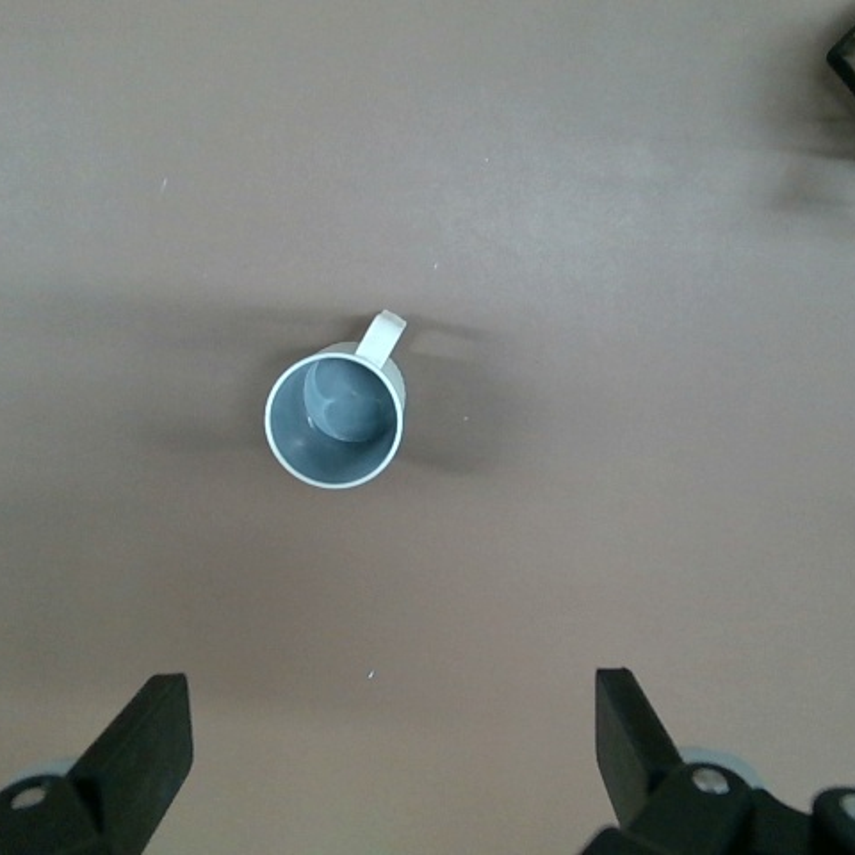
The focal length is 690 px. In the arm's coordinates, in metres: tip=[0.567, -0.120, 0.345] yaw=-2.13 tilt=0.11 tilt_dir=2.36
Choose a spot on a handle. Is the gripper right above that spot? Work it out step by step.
Handle: at (387, 328)
Where the gripper would land: (432, 409)
Error right in the picture ≈ -0.027 m
Error up in the picture ≈ 0.061 m
Picture right, in the arm's axes = (cos(yaw), sin(yaw)) = (cos(-2.13), sin(-2.13)) = (-0.531, -0.848)
Picture up, in the arm's axes = (-sin(yaw), cos(yaw)) = (0.848, -0.531)
Move = error right · picture right + error up · picture up = -0.027 · (-0.531, -0.848) + 0.061 · (0.848, -0.531) = (0.066, -0.009) m
Target = tip + move = (0.567, -0.120) + (0.066, -0.009) = (0.633, -0.129) m
Distance to move = √(0.066² + (-0.009)²) = 0.067 m
Lined up (within 0.02 m)? 0.067 ≥ 0.02, so no
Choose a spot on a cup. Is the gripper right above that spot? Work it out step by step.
Cup: at (335, 408)
Where the gripper would land: (432, 409)
Error right in the picture ≈ -0.068 m
Error up in the picture ≈ 0.003 m
Picture right, in the arm's axes = (cos(yaw), sin(yaw)) = (cos(-2.13), sin(-2.13)) = (-0.531, -0.848)
Picture up, in the arm's axes = (-sin(yaw), cos(yaw)) = (0.848, -0.531)
Move = error right · picture right + error up · picture up = -0.068 · (-0.531, -0.848) + 0.003 · (0.848, -0.531) = (0.039, 0.056) m
Target = tip + move = (0.567, -0.120) + (0.039, 0.056) = (0.606, -0.064) m
Distance to move = √(0.039² + 0.056²) = 0.068 m
Lined up (within 0.02 m)? 0.068 ≥ 0.02, so no
